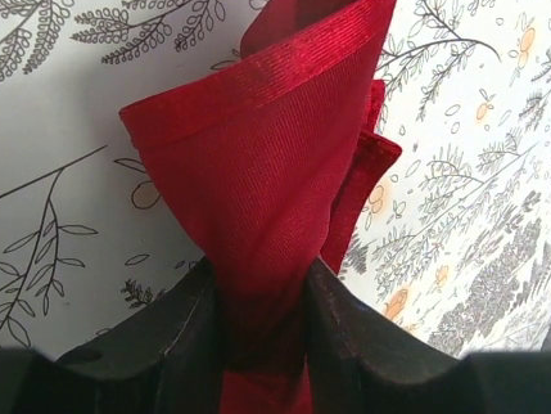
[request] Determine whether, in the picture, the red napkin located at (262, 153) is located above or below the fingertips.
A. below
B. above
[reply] B
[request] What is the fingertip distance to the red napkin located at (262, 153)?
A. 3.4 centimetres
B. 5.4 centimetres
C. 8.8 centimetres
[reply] B
